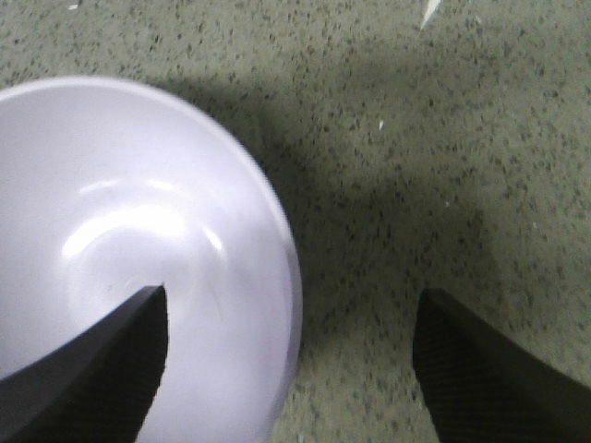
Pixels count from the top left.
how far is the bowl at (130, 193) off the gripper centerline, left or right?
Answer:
64 millimeters to the left.
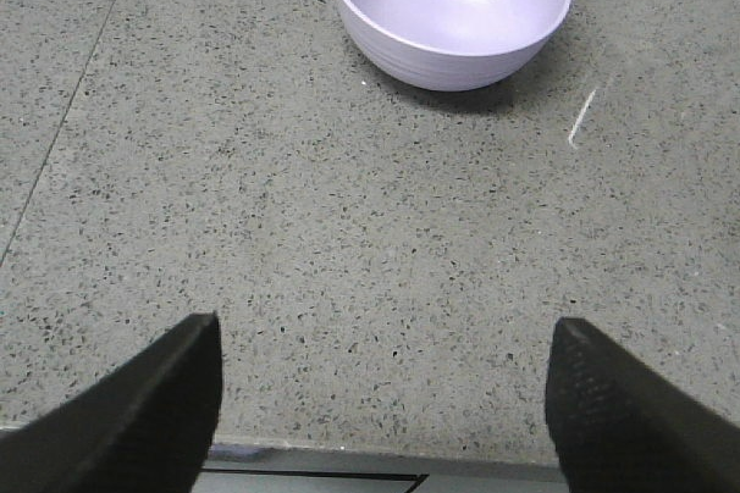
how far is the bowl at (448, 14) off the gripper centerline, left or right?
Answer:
41 millimeters to the right.
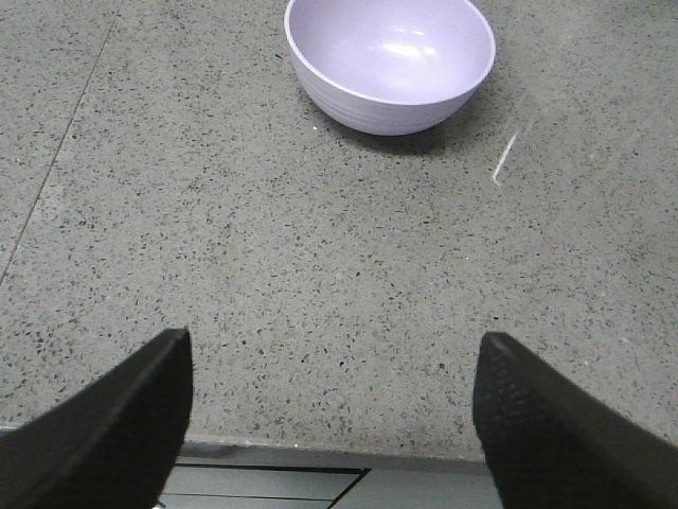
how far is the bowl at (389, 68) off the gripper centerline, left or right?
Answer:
41 millimeters to the right.
